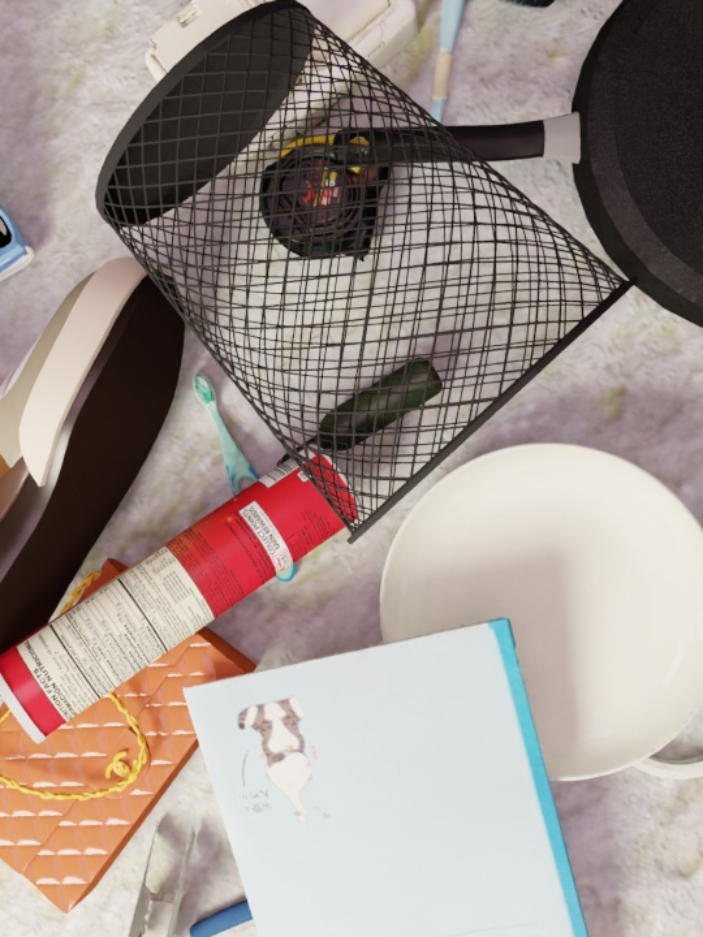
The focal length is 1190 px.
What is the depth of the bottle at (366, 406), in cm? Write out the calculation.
Edges: (306, 449), (435, 371)
Real span ≈ 8.7 cm
Apparent span = √((435 - 306)² + (449 - 371)²) = 151 px
Depth = focal length · real span / apparent span = 1190 · 8.7 / 151 = 68.6 cm
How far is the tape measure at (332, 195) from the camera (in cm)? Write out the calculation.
Edges: (261, 177), (389, 177)
Real span ≈ 7.4 cm
Apparent span = 389 - 261 = 128 px
Depth = focal length · real span / apparent span = 1190 · 7.4 / 128 = 68.8 cm
